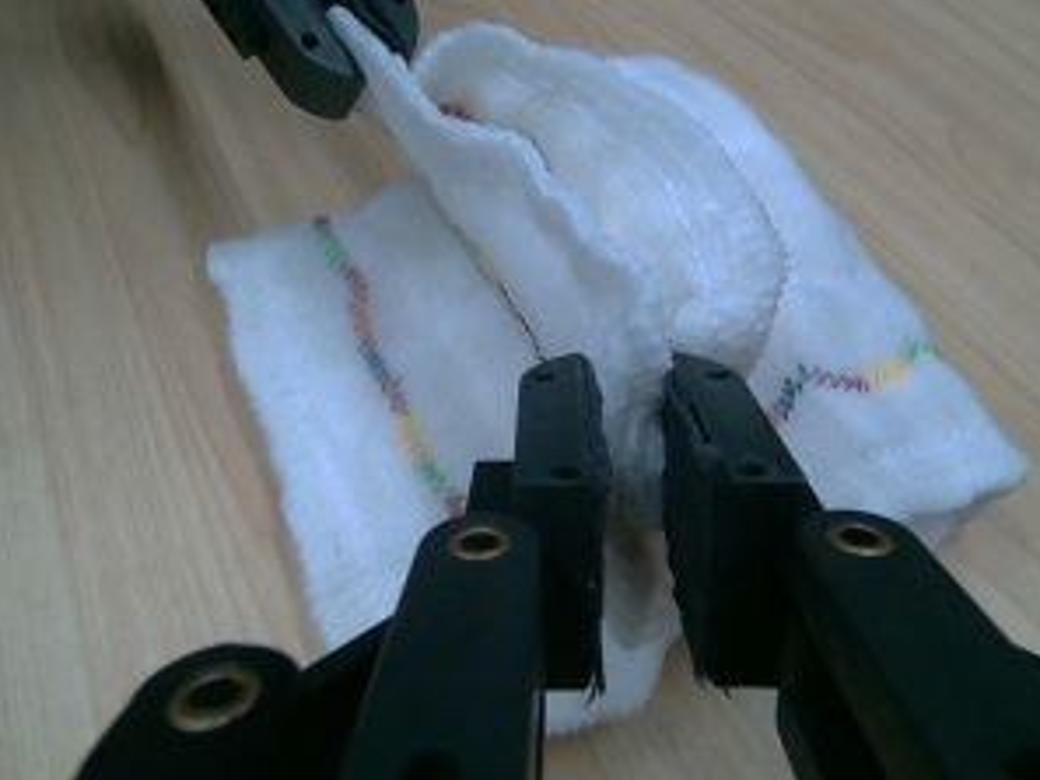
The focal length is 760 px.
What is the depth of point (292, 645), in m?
0.138
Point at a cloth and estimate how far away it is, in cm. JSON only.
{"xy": [607, 225], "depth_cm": 12.5}
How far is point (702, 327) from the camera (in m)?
0.112
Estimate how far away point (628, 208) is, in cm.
12.4
